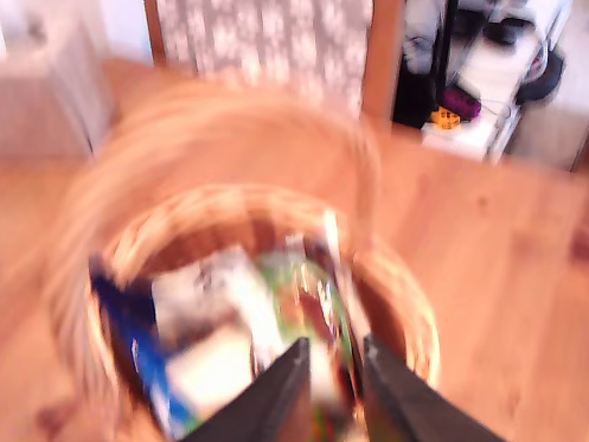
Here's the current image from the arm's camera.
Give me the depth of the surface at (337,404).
275 mm

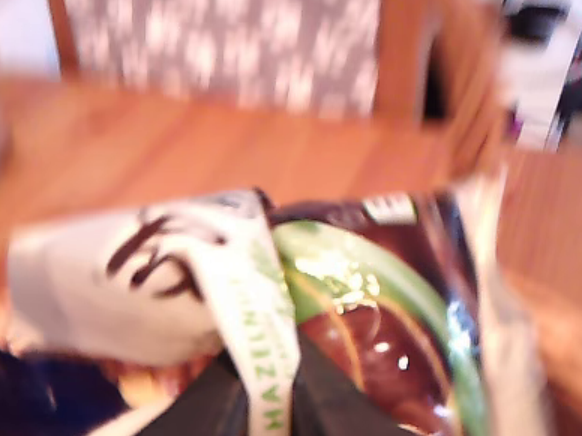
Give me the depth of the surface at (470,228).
157 mm

